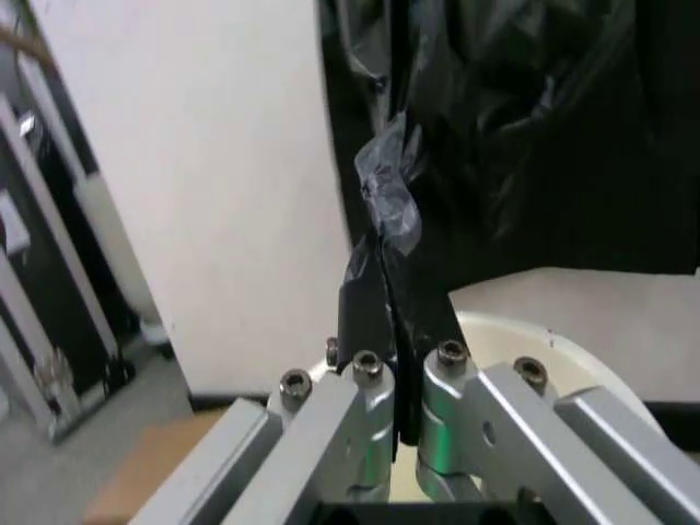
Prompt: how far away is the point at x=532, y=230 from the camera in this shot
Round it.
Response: Approximately 39 cm

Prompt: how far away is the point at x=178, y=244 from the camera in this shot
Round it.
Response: Approximately 69 cm

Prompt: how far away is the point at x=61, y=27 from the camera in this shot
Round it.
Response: Approximately 62 cm

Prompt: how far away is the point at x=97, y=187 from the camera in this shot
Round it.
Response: Approximately 97 cm

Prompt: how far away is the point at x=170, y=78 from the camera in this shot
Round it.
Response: Approximately 57 cm

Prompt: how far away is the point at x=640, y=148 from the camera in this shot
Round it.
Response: Approximately 32 cm

